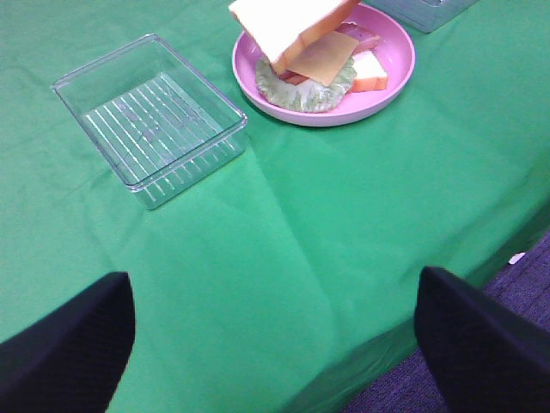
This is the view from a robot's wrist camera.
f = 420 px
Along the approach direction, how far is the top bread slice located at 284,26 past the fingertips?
34.5cm
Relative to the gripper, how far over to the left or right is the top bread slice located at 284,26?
1.5cm right
